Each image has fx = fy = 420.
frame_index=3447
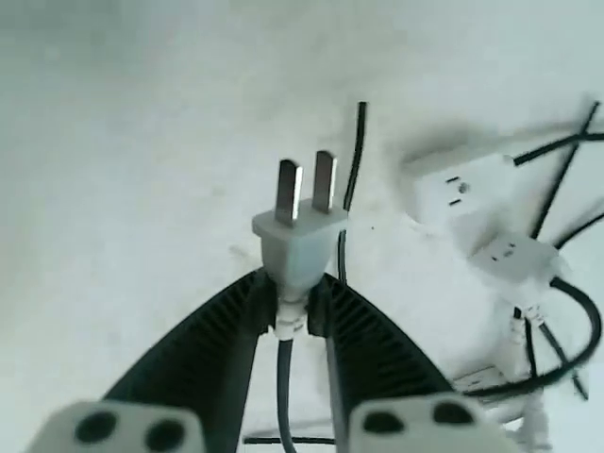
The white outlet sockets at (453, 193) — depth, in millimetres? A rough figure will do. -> 207mm
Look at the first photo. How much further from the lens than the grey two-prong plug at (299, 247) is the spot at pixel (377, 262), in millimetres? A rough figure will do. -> 118mm
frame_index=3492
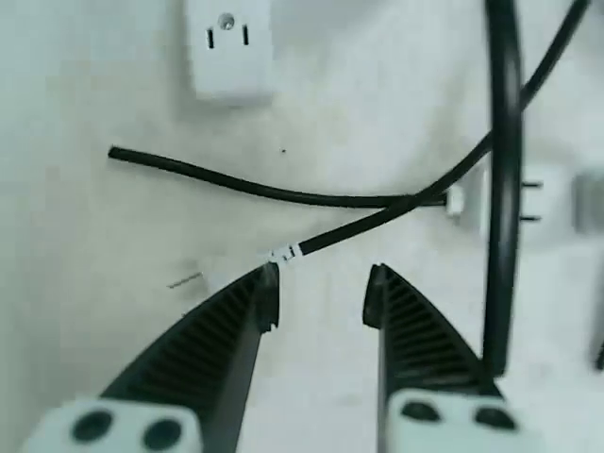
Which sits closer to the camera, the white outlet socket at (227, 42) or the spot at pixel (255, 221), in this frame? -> The white outlet socket at (227, 42)
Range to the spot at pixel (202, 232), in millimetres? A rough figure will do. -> 173mm
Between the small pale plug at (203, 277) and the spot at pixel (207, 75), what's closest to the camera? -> The spot at pixel (207, 75)
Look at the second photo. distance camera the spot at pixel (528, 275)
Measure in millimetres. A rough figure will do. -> 167mm
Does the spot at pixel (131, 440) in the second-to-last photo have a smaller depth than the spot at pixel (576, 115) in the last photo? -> Yes
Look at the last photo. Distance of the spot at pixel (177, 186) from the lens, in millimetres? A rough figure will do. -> 172mm
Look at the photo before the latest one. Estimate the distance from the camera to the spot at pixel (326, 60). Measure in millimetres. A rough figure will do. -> 189mm
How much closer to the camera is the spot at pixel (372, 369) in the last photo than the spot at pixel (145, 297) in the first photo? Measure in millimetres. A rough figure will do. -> 33mm
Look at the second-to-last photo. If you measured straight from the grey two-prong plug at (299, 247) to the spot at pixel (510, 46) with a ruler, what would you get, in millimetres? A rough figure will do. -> 168mm
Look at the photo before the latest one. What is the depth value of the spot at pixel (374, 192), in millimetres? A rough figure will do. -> 218mm
